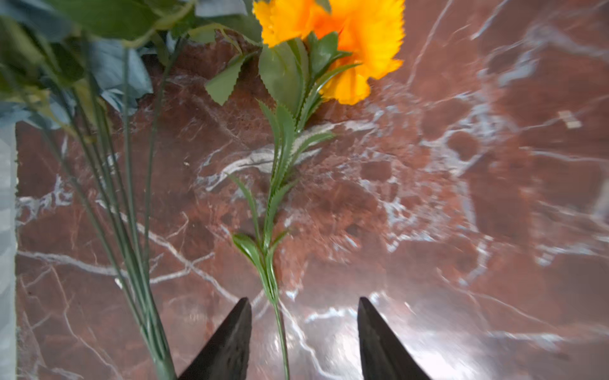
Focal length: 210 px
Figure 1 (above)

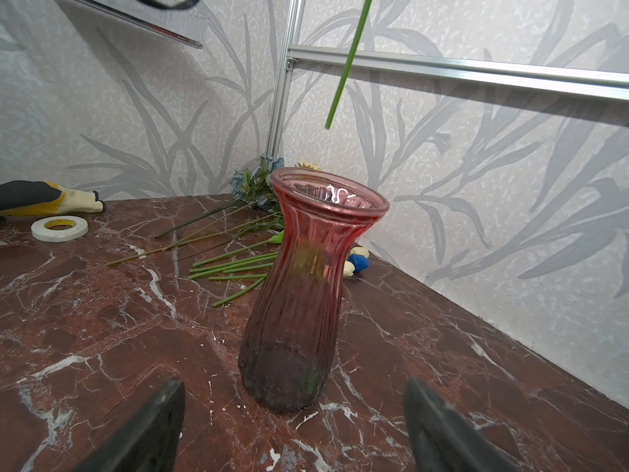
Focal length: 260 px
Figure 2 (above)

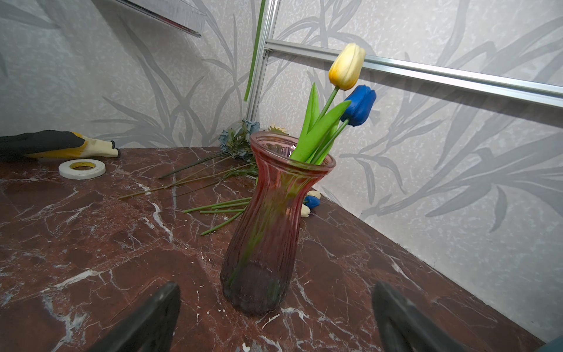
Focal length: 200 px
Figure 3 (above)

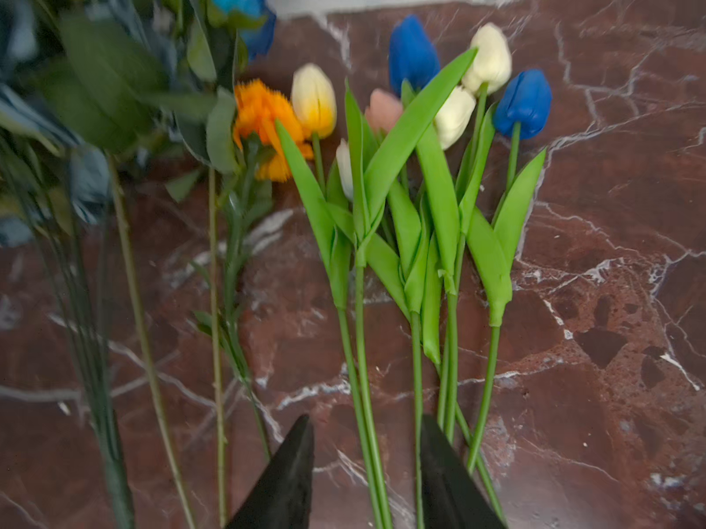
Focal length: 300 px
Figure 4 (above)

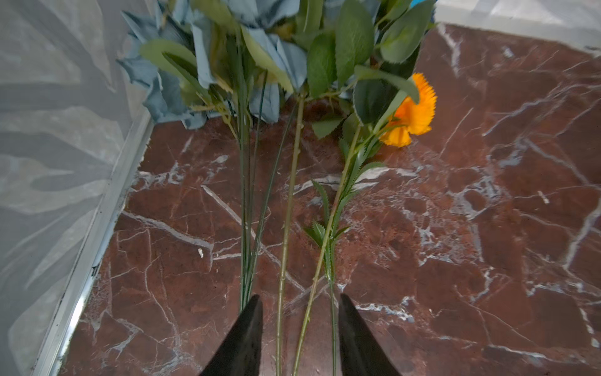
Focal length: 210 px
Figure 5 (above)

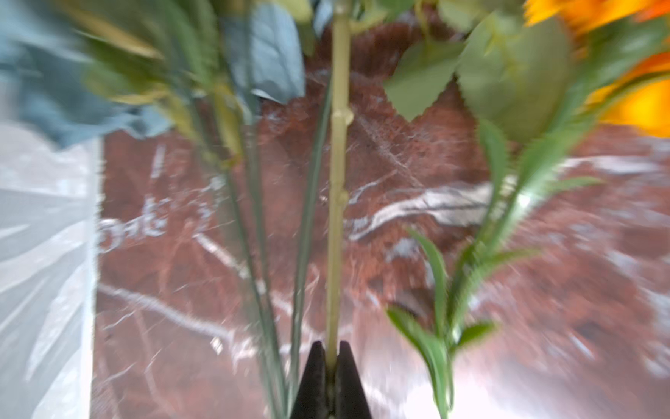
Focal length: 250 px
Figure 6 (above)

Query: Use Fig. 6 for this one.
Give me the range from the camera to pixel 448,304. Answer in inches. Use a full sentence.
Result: Relative to the camera, pixel 448,304 sits at a depth of 4 inches.
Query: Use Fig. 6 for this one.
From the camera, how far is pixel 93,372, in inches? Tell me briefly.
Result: Pixel 93,372 has a depth from the camera of 7 inches.
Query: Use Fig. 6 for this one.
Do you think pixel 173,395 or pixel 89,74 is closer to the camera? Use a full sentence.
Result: Of pixel 173,395 and pixel 89,74, nearest the camera position is pixel 89,74.
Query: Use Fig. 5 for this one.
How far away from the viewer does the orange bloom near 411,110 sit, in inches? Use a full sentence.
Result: The orange bloom near 411,110 has a depth from the camera of 7 inches.
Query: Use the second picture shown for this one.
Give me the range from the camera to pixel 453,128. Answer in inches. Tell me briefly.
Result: The distance from the camera to pixel 453,128 is 23 inches.
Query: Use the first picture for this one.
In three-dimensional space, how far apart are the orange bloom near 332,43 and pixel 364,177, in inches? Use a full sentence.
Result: The direct distance between the orange bloom near 332,43 and pixel 364,177 works out to 3 inches.
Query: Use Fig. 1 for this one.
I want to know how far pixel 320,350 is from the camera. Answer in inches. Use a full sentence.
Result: Relative to the camera, pixel 320,350 sits at a depth of 6 inches.
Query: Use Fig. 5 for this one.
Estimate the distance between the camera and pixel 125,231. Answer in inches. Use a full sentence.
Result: By my estimate, pixel 125,231 is 9 inches from the camera.
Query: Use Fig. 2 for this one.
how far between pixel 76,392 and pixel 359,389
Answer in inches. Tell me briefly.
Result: The distance of pixel 76,392 from pixel 359,389 is about 12 inches.
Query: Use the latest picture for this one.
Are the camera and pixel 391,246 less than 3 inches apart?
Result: nope
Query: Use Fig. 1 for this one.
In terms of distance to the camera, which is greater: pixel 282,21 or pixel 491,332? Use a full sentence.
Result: Seen from the camera, of pixel 282,21 and pixel 491,332 the further one is pixel 491,332.
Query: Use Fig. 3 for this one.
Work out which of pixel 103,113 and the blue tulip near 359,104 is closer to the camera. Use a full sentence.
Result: Comparing pixel 103,113 and the blue tulip near 359,104, the smaller distance from the camera belongs to the blue tulip near 359,104.
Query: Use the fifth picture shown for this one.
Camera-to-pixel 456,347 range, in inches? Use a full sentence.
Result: From where the picture was taken, pixel 456,347 is about 7 inches away.
